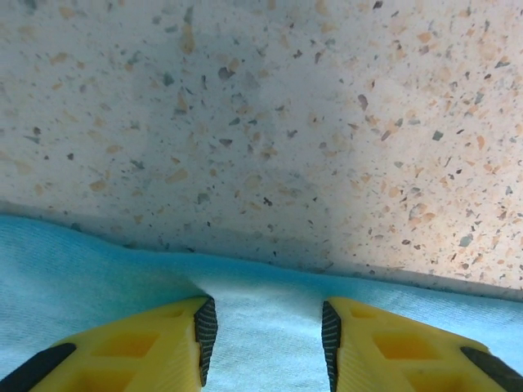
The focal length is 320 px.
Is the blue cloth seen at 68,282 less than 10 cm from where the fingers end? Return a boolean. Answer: True
